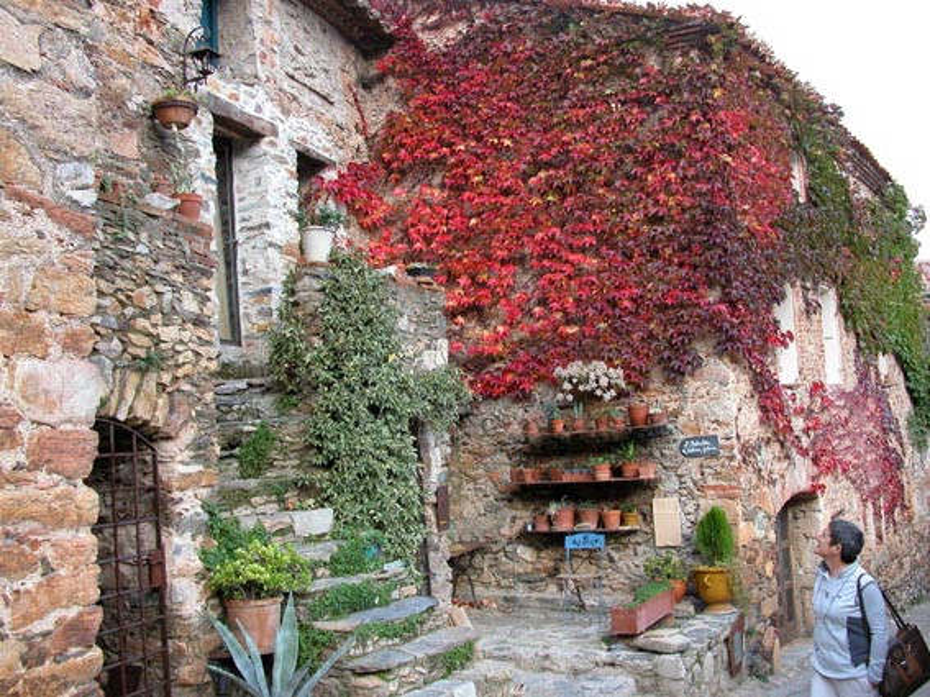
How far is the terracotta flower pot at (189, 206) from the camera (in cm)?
620.3
